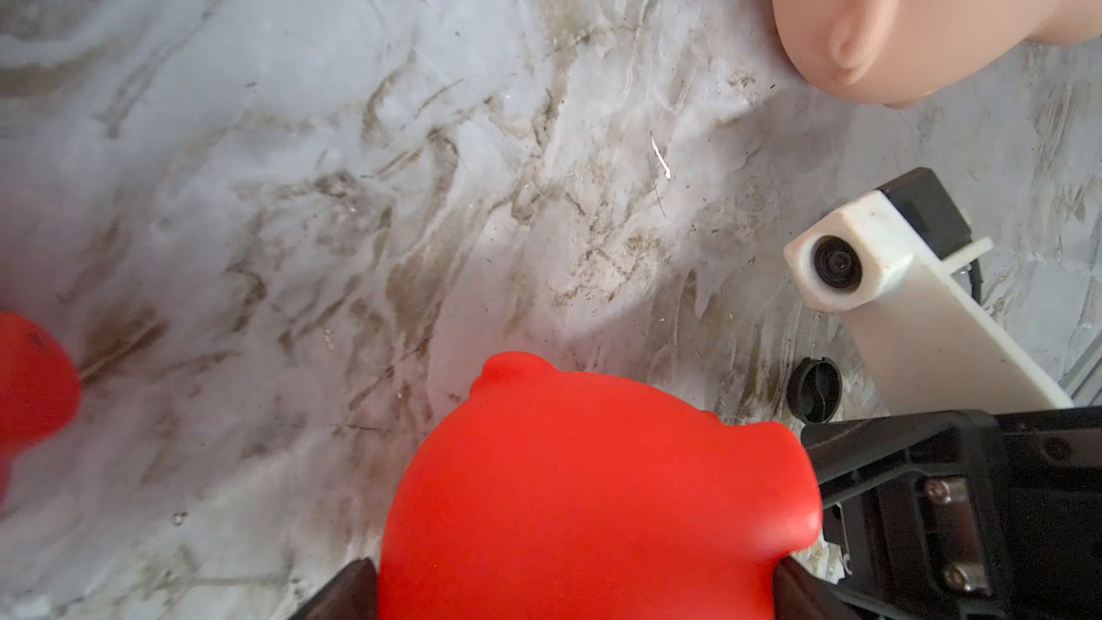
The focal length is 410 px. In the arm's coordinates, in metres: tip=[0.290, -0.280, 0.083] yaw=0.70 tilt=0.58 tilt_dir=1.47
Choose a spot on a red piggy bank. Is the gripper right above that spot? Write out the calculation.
Red piggy bank: pixel (596, 520)
Where the gripper would land: (575, 578)
Offset right in the image ≈ -0.001 m
Offset up in the image ≈ 0.019 m
Image right, in the arm's axes = (cos(yaw), sin(yaw)) = (cos(0.70), sin(0.70)) = (0.765, 0.644)
Image up, in the arm's axes = (-sin(yaw), cos(yaw)) = (-0.644, 0.765)
Move = offset right × image right + offset up × image up = -0.001 × (0.765, 0.644) + 0.019 × (-0.644, 0.765) = (-0.013, 0.014) m
Goal = tip + move = (0.290, -0.280) + (-0.013, 0.014) = (0.277, -0.266) m
Distance to move = √((-0.013)² + 0.014²) = 0.019 m
Lined up (within 0.02 m)? 0.019 < 0.02, so yes
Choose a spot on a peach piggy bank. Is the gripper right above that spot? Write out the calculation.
Peach piggy bank: pixel (883, 32)
Where the gripper would land: (575, 578)
Offset right in the image ≈ 0.119 m
Offset up in the image ≈ 0.146 m
Image right, in the arm's axes = (cos(yaw), sin(yaw)) = (cos(0.70), sin(0.70)) = (0.765, 0.644)
Image up, in the arm's axes = (-sin(yaw), cos(yaw)) = (-0.644, 0.765)
Move = offset right × image right + offset up × image up = 0.119 × (0.765, 0.644) + 0.146 × (-0.644, 0.765) = (-0.003, 0.188) m
Goal = tip + move = (0.290, -0.280) + (-0.003, 0.188) = (0.287, -0.092) m
Distance to move = √((-0.003)² + 0.188²) = 0.188 m
Lined up (within 0.02 m)? 0.188 ≥ 0.02, so no
